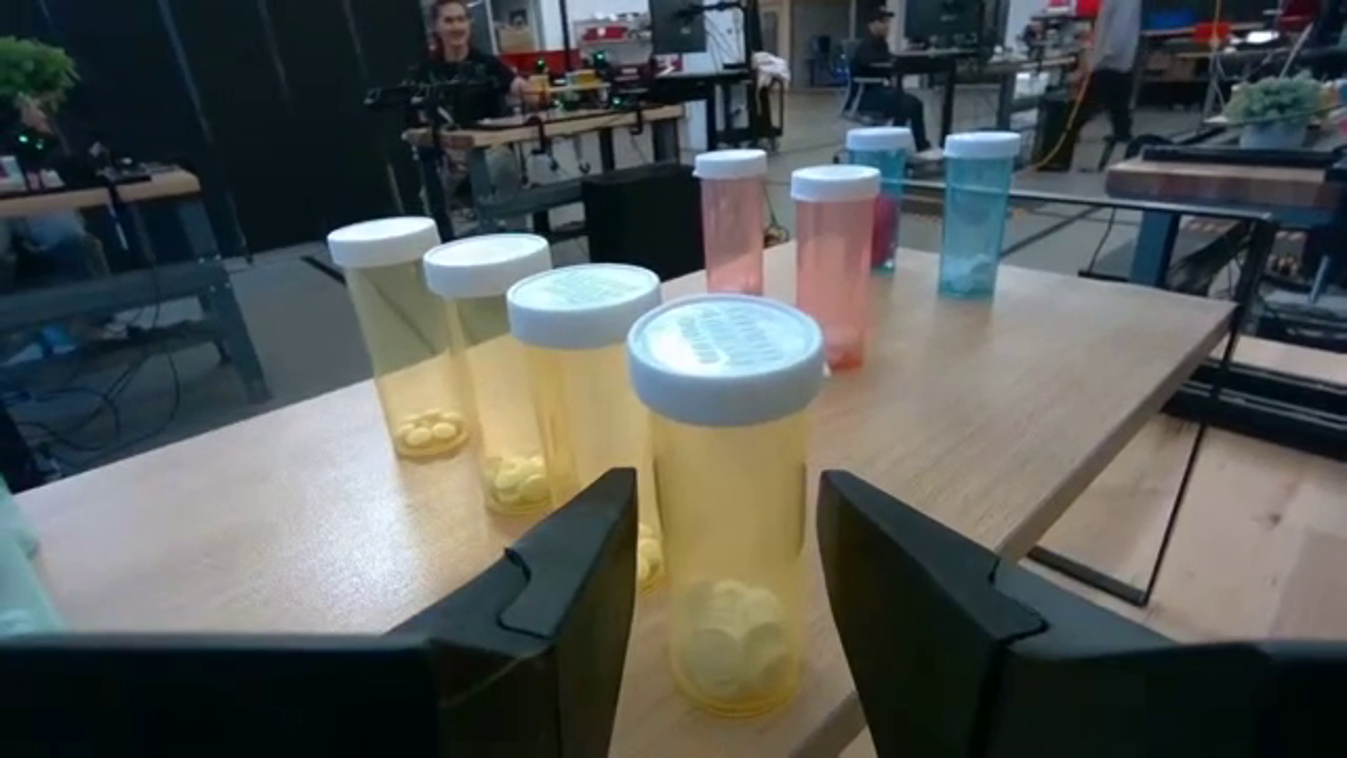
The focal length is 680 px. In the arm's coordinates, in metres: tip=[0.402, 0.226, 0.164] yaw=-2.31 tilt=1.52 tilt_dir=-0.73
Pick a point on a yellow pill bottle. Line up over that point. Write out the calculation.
Yellow pill bottle: pixel (725, 506)
Spot straight below the gripper: (740, 503)
Offset right in the image ≈ -0.004 m
Offset up in the image ≈ -0.017 m
Image right, in the arm's axes = (cos(yaw), sin(yaw)) = (cos(-2.31), sin(-2.31)) = (-0.674, -0.739)
Image up, in the arm's axes = (-sin(yaw), cos(yaw)) = (0.739, -0.674)
Move = offset right * image right + offset up * image up = -0.004 * (-0.674, -0.739) + (-0.017) * (0.739, -0.674) = (-0.010, 0.014) m
Target = tip + move = (0.402, 0.226) + (-0.010, 0.014) = (0.392, 0.240) m
Distance to move = sqrt((-0.010)^2 + 0.014^2) = 0.017 m
Lined up before moving (within 0.02 m)? 0.017 < 0.02, so yes
